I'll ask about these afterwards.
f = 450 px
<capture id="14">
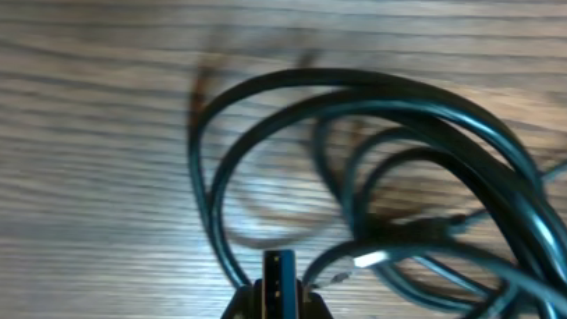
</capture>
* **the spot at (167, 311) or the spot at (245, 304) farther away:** The spot at (167, 311)
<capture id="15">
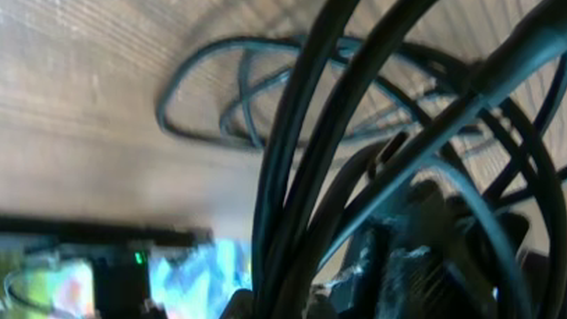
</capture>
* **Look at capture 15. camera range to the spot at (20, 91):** 8 inches
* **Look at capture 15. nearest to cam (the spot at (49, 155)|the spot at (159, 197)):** The spot at (49, 155)
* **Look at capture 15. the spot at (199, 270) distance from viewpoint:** 47 inches
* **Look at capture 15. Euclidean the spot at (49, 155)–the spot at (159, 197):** 6 inches
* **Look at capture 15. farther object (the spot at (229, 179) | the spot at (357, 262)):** The spot at (229, 179)
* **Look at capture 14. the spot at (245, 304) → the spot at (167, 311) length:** 5 inches
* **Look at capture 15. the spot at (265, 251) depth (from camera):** 4 inches
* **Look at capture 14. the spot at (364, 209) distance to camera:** 7 inches
